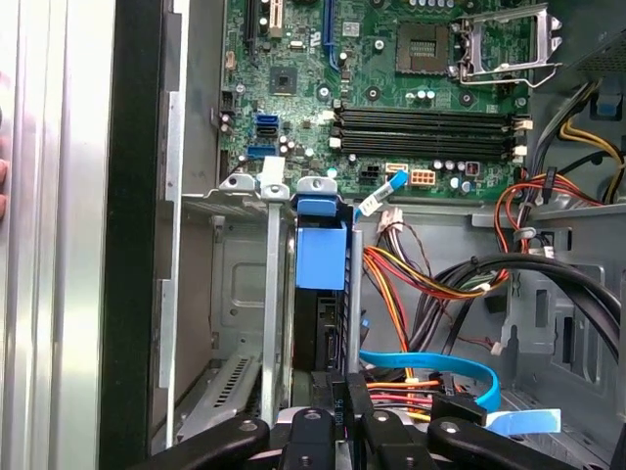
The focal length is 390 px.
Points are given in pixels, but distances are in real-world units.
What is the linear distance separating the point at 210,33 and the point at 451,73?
0.19m

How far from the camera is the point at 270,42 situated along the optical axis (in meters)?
0.31

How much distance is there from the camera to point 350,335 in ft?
0.58

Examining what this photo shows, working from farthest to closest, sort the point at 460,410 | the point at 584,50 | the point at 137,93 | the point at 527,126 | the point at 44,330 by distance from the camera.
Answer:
1. the point at 44,330
2. the point at 527,126
3. the point at 584,50
4. the point at 137,93
5. the point at 460,410

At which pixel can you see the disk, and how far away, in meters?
(322, 258), 0.167 meters

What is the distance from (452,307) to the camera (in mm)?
322

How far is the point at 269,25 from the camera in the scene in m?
0.29

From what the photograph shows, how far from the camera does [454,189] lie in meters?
0.31

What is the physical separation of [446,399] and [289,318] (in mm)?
75

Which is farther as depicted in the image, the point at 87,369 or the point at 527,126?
the point at 87,369

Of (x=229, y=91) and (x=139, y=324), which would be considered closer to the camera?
(x=139, y=324)

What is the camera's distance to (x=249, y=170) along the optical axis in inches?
12.04

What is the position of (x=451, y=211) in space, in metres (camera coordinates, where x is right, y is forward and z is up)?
(0.114, 0.319, 0.024)

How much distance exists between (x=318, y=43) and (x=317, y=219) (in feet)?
0.67

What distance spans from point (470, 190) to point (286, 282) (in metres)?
0.20

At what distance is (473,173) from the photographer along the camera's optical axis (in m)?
0.30

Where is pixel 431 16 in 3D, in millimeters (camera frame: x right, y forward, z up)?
(96, 308, 180)

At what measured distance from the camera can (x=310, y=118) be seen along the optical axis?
307 millimetres
